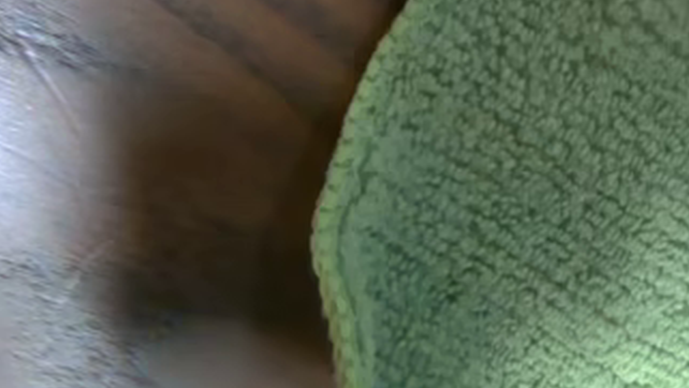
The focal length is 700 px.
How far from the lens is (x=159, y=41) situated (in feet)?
0.281

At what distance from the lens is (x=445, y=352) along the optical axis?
102 mm

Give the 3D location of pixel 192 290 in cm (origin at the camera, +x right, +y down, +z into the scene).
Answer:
(-2.1, 1.4, 9.8)

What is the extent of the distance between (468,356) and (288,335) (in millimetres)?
27

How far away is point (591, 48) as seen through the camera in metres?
0.093

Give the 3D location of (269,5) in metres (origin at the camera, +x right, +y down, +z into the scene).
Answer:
(-0.009, -0.023, 0.086)

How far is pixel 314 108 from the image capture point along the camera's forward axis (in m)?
0.092

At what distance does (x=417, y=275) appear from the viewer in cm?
9.8

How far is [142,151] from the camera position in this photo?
90 mm

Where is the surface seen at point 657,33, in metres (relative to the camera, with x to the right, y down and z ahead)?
(0.042, -0.022, 0.093)

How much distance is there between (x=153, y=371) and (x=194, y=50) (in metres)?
0.047

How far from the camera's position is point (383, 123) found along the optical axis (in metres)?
0.091

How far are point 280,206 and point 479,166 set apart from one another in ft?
0.091

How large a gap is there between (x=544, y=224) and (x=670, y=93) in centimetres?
2.5

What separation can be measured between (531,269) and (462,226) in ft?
0.043

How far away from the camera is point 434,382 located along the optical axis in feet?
0.337

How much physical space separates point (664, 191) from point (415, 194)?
38mm

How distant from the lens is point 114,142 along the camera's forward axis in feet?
0.292
